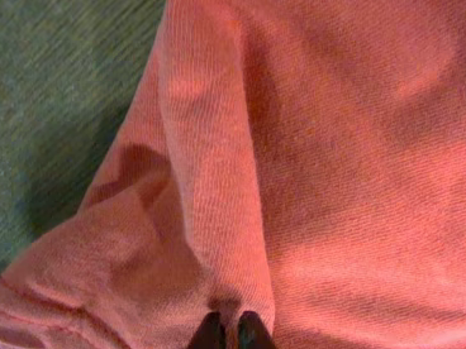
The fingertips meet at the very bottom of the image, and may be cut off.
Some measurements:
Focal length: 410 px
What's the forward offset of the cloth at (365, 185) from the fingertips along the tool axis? 1.8 centimeters
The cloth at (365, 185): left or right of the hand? right
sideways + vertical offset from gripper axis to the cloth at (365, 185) 3.2 centimeters right, 3.0 centimeters up
